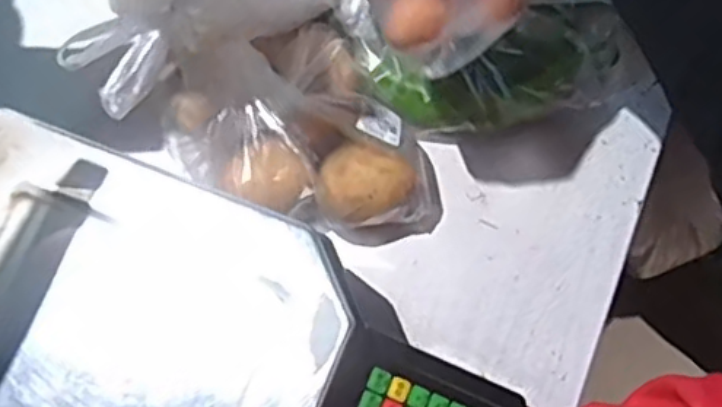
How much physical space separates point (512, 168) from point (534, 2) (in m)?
0.143

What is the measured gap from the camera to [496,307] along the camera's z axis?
2.263 ft

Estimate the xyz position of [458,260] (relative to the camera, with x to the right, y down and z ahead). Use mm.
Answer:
(84, 49, 701)

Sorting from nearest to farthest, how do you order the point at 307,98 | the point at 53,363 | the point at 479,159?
1. the point at 53,363
2. the point at 307,98
3. the point at 479,159

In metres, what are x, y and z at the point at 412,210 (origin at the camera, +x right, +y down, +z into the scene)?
(0.042, 0.006, 0.678)

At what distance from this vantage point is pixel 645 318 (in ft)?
4.652

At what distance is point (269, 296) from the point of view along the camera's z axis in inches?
21.22

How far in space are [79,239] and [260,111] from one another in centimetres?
17.3

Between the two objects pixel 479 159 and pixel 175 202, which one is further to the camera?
pixel 479 159

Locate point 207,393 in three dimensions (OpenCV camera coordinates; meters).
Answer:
(-0.098, 0.121, 0.529)

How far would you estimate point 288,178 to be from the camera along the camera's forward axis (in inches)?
25.81

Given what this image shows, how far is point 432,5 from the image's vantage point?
535mm

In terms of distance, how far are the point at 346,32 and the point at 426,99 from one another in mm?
90

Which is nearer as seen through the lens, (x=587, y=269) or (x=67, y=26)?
(x=587, y=269)

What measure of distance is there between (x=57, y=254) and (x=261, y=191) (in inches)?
6.53

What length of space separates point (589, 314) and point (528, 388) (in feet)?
0.264

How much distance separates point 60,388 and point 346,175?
26.6cm

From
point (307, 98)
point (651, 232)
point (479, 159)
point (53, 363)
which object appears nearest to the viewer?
point (53, 363)

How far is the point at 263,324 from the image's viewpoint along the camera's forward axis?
53.4cm

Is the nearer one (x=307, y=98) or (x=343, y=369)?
(x=343, y=369)

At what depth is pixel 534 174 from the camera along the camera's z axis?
72.0 centimetres

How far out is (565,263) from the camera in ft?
2.254

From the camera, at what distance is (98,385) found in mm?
534
